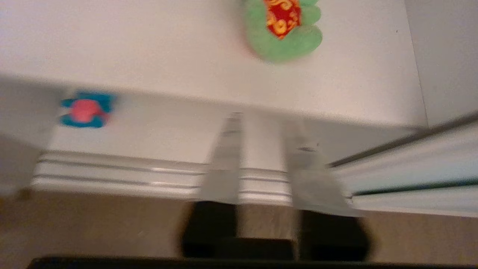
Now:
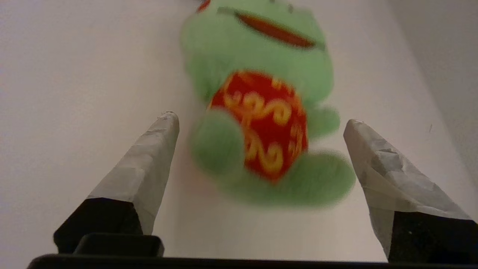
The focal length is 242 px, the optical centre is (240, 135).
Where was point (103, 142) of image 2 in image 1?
[183, 22]
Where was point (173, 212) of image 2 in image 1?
[221, 57]
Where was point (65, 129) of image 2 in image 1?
[164, 15]
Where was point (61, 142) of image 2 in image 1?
[163, 21]
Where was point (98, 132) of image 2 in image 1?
[180, 17]
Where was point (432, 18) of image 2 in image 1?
out of view
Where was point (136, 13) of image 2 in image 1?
out of view
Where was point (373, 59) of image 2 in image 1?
out of view
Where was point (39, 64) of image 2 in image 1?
out of view
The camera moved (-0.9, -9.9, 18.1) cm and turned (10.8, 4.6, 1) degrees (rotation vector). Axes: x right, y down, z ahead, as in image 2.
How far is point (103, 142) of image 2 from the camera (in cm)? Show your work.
Match in image 1: (183, 22)
Lens distortion: small
Corrected for the turn = (183, 22) rotated by (-10.8, -4.6, -1) degrees = (165, 73)
Shift in y = 73 - 142 = -69 px
Pixels from centre = 73 - 135 = -62 px
Depth = (focal length * move down - pixels from centre * move ahead) / shift = (242 * (-9.9) - (-62) * 18.1) / (-69) = (-2395.8 - (-1122.2)) / (-69) = -1273.6 / (-69) = 18.5 cm
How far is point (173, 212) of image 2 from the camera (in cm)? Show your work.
Match in image 1: (221, 57)
Lens distortion: small
Corrected for the turn = (221, 57) rotated by (-10.8, -4.6, -1) degrees = (201, 105)
Shift in y = 105 - 212 = -107 px
Pixels from centre = 105 - 135 = -30 px
Depth = (focal length * move down - pixels from centre * move ahead) / shift = (242 * (-9.9) - (-30) * 18.1) / (-107) = (-2395.8 - (-543)) / (-107) = -1852.8 / (-107) = 17.3 cm
